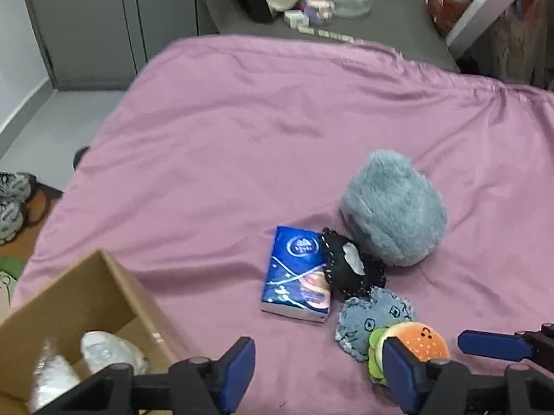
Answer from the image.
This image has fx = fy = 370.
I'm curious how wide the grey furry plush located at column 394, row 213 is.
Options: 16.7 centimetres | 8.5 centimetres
8.5 centimetres
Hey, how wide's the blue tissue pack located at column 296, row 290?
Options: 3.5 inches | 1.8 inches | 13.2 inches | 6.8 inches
1.8 inches
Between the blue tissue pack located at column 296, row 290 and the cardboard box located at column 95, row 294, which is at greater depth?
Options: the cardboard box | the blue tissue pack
the blue tissue pack
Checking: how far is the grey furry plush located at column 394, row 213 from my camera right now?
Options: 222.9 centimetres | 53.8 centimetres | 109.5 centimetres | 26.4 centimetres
26.4 centimetres
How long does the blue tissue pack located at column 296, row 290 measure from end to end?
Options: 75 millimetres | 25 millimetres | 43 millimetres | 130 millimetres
75 millimetres
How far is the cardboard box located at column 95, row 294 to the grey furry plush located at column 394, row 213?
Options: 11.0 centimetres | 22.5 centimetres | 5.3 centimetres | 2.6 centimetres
22.5 centimetres
